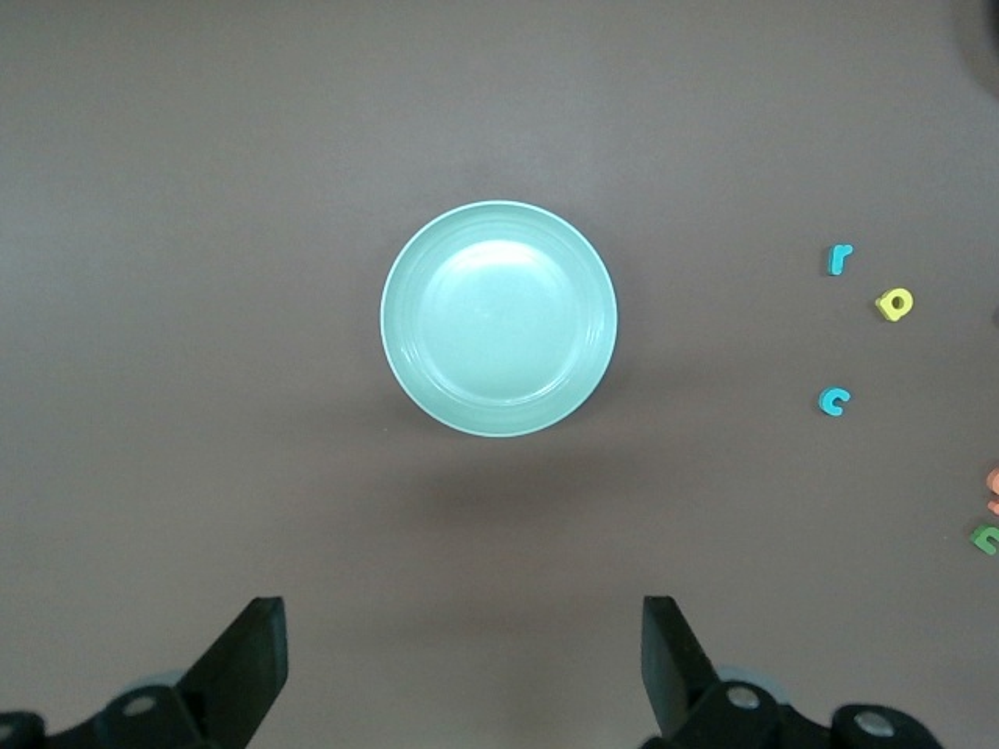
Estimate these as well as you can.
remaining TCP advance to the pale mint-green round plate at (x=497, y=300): 14.4 in
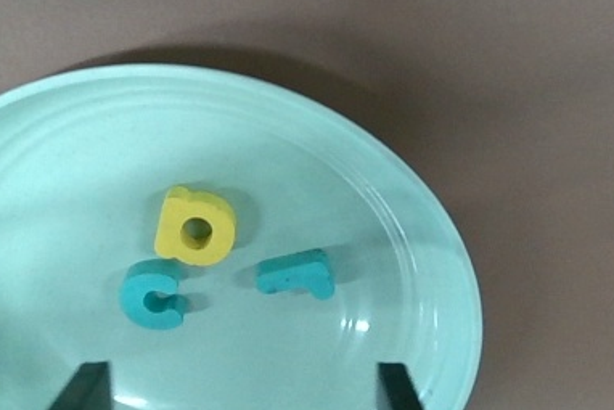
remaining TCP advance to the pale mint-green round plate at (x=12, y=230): 1.7 in
